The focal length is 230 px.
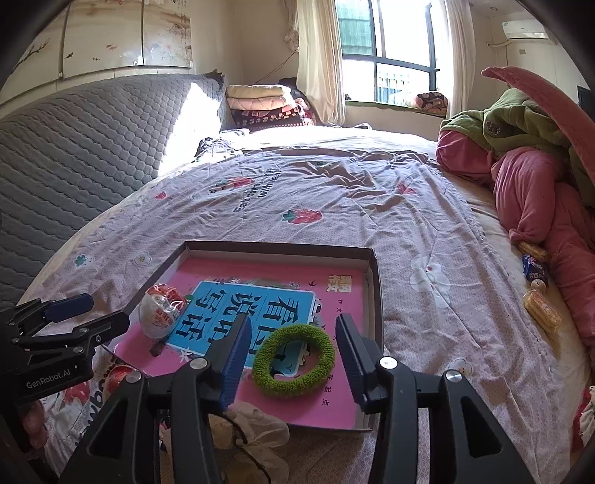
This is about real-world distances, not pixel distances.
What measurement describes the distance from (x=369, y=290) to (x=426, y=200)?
13.37 inches

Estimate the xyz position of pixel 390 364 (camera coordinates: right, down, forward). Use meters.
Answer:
(0.036, 0.039, 0.074)

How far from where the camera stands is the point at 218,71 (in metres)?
1.35

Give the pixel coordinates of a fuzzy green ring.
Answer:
[293,359]

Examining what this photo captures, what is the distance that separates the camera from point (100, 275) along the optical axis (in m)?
0.32

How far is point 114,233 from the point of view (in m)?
0.45

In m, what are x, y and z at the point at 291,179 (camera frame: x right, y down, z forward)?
(-0.011, -0.220, 0.592)

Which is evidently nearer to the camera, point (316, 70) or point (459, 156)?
point (459, 156)

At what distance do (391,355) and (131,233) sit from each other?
1.858 ft

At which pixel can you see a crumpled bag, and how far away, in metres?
(253, 428), 0.112 metres

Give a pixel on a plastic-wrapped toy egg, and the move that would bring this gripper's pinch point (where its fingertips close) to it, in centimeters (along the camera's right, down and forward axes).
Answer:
(161, 311), offset (-15.0, 2.0, 9.1)

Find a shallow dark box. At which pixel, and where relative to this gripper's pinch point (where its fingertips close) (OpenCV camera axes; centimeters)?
(375, 283), offset (9.3, -1.0, 12.5)

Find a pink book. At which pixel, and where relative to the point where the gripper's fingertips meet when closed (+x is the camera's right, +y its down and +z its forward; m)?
(334,402), offset (0.033, 0.085, 0.038)

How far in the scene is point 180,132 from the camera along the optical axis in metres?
1.01

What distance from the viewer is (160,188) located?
64.7 centimetres

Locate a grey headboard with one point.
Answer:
(74, 149)

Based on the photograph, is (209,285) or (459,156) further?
(459,156)

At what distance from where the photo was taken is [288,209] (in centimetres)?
46.4

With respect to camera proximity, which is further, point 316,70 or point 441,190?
point 316,70

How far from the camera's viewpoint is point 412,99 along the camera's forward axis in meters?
1.99

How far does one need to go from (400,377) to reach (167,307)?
0.24 metres

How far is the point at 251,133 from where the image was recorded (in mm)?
1402

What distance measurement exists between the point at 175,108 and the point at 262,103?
2.665 ft
